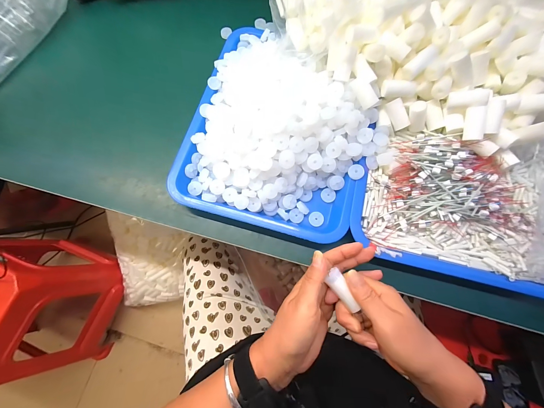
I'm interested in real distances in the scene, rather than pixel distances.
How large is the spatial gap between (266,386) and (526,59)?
1.594 ft

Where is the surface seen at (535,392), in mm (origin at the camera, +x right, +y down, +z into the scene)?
(526, 374, 474)

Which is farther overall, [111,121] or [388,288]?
[111,121]

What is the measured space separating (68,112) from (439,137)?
61.1cm

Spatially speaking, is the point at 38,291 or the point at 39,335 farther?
the point at 39,335

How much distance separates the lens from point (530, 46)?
30.1cm

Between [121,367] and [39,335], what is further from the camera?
[39,335]

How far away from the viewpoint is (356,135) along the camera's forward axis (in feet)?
1.069

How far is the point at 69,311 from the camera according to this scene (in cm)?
110.7

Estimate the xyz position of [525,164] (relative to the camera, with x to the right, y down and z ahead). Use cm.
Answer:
(35.5, -5.5, 33.2)

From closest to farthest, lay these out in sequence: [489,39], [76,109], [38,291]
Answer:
[489,39] → [76,109] → [38,291]

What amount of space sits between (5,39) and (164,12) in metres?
0.290

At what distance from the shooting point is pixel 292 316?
236mm

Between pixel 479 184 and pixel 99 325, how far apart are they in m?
1.187

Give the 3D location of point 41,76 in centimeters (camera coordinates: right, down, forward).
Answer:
(-43.7, -24.1, 45.2)

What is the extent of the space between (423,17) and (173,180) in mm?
387

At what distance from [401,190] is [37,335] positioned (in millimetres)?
1522

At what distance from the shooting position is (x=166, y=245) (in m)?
0.853

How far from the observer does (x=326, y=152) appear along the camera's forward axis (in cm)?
32.5

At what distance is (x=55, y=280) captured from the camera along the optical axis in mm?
708

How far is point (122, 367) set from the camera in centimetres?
94.1

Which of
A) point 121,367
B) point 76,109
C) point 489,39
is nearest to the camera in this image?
point 489,39

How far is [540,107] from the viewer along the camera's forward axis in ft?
0.967
